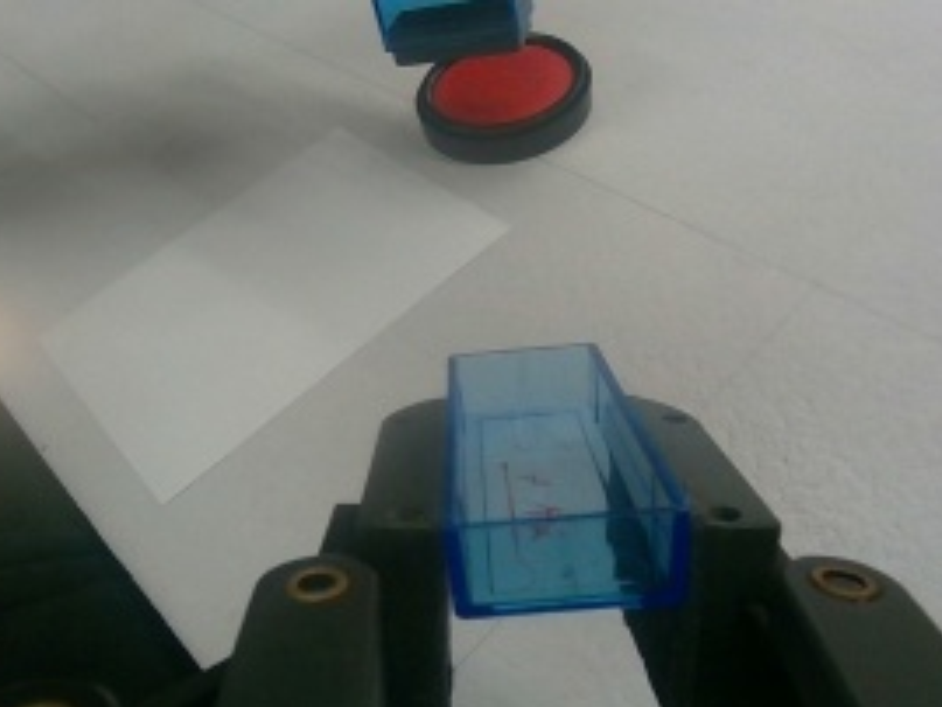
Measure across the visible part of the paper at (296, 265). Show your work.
Real size ≈ 14.5 cm
Edges: (101, 422), (412, 173)
Apparent size = √((412 - 101)² + (422 - 173)²) = 398 px
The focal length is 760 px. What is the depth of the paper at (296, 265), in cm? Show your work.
Depth = focal length × real size / apparent size = 760 × 14.5 / 398 = 27.7 cm
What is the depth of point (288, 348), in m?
0.25
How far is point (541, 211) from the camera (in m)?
0.27
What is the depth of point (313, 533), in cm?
21.3
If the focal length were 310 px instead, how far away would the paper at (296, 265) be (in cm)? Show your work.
Depth = focal length × real size / apparent size = 310 × 14.5 / 398 = 11.3 cm
